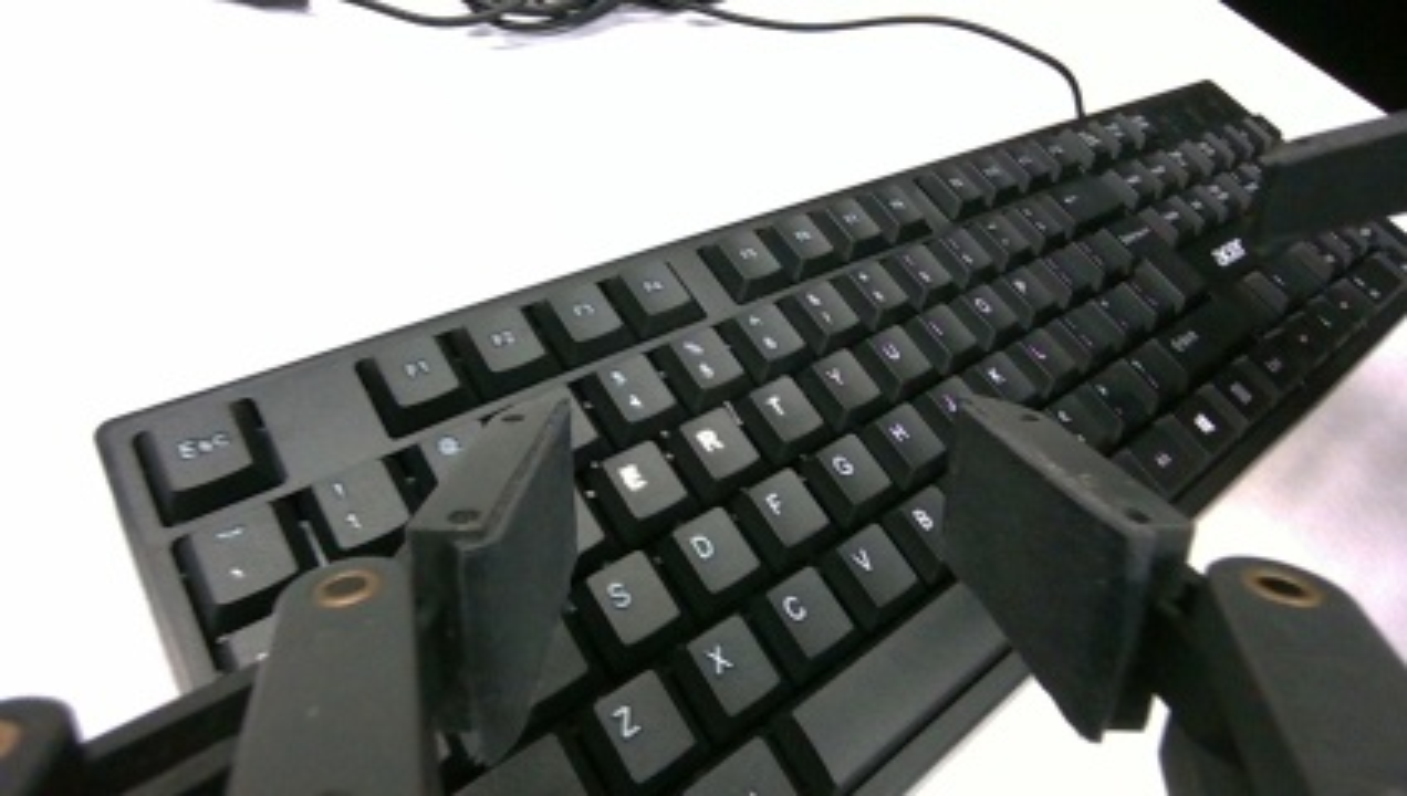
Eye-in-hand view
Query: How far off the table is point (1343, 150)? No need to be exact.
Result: 83 mm
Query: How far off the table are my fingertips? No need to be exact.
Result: 55 mm
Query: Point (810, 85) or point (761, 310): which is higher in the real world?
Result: point (761, 310)
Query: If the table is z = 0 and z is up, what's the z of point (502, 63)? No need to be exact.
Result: 0 mm
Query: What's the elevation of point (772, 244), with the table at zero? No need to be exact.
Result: 21 mm
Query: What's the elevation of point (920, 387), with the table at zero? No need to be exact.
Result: 18 mm
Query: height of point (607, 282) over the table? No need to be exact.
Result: 20 mm
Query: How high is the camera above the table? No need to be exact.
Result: 148 mm
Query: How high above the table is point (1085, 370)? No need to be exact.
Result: 19 mm
